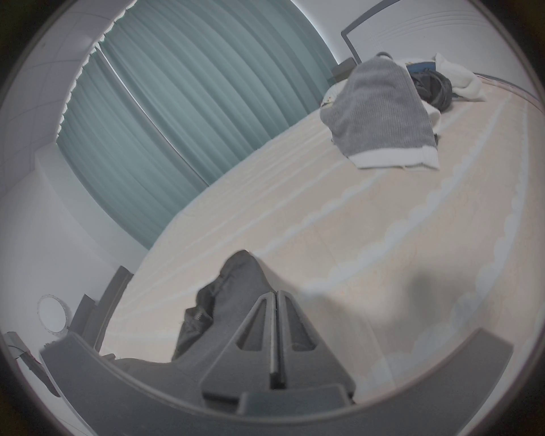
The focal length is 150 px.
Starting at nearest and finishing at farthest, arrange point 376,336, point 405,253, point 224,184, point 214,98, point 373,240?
1. point 376,336
2. point 405,253
3. point 373,240
4. point 224,184
5. point 214,98

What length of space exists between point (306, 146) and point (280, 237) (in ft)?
1.06

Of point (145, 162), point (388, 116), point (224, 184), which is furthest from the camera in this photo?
point (145, 162)

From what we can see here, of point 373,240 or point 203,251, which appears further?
point 203,251

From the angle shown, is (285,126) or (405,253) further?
(285,126)

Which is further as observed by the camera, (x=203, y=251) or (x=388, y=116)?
(x=203, y=251)

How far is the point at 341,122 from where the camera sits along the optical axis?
0.19 m

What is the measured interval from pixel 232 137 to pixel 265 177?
42.31 inches

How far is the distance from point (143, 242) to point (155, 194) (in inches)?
38.62

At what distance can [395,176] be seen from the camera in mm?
138

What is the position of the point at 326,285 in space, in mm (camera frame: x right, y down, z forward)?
(45, 56, 112)

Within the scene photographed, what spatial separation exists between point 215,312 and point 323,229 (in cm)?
15.7

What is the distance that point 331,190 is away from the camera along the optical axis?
0.19 meters

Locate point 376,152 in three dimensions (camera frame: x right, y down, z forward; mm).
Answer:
(140, -87, 161)

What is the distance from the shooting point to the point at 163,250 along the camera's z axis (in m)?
0.56

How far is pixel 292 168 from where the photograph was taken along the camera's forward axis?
326mm

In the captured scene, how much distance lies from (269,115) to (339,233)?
136.2 centimetres

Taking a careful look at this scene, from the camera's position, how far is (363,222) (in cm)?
13.0

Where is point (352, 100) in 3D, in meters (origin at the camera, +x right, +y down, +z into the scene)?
(0.122, -0.178, 0.169)

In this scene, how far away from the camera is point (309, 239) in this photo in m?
0.16

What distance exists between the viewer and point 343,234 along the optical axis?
136mm

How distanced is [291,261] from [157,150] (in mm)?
1723

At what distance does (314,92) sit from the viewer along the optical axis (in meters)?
1.06
